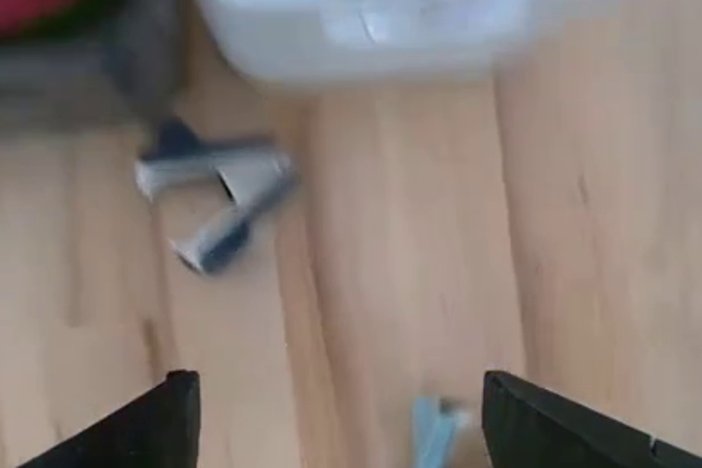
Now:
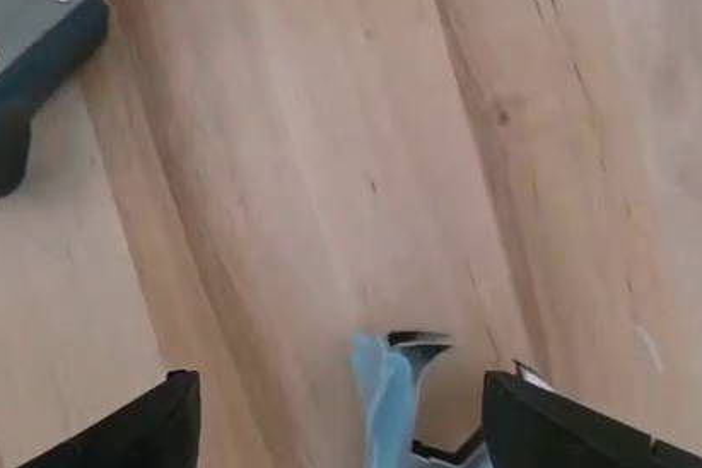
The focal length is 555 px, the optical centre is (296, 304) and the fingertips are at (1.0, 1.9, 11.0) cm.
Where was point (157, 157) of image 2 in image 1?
[310, 263]
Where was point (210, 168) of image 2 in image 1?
[341, 275]
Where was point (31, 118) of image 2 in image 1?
[243, 237]
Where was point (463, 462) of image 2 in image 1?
out of view
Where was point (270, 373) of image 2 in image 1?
[359, 418]
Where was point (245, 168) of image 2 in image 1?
[363, 278]
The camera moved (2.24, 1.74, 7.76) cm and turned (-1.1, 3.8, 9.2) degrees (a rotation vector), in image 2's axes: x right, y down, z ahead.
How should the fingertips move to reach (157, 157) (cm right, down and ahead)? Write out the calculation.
Same point in image 1: (310, 263)
Lens distortion: small
Without the rotation = (310, 263) rotated by (1.1, -3.8, -9.2) degrees = (266, 254)
Disparity in x = 266 − 157 = 109 px
Pixels from centre = 266 − 296 = -30 px
Depth = (focal length × move right − pixels from centre × move ahead) / disparity = (555 × 2.24 − (-30) × 7.76) / 109 = (1243.2 − (-232.8)) / 109 = 1476 / 109 = 13.5 cm
Right of the camera = (x − centre x) × depth / focal length = (157 − 296) × 13.5 / 555 = -3.4 cm
Down from the camera = (y − centre y) × depth / focal length = (157 − 304) × 13.5 / 555 = -3.6 cm
Offset = (right, down, depth) − fingertips = (-3.4, -3.6, 13.5) − (1.0, 1.9, 11.0) = (-4.4, -5.5, 2.5) cm
Would closing now pinch that exact spot? no
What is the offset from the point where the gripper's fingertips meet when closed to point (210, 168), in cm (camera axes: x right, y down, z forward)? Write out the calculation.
Same point in image 1: (341, 275)
Lens distortion: small
Without the rotation = (341, 275) rotated by (1.1, -3.8, -9.2) degrees = (298, 261)
Disparity in y = 261 − 168 = 93 px
Pixels from centre = 261 − 304 = -43 px
Depth = (focal length × move down − pixels from centre × move ahead) / disparity = (555 × 1.74 − (-43) × 7.76) / 93 = (965.7 − (-333.68)) / 93 = 1299.38 / 93 = 14.0 cm
Right of the camera = (x − centre x) × depth / focal length = (210 − 296) × 14.0 / 555 = -2.2 cm
Down from the camera = (y − centre y) × depth / focal length = (168 − 304) × 14.0 / 555 = -3.4 cm
Offset = (right, down, depth) − fingertips = (-2.2, -3.4, 14.0) − (1.0, 1.9, 11.0) = (-3.2, -5.3, 3.0) cm
Would closing now pinch that exact spot? no
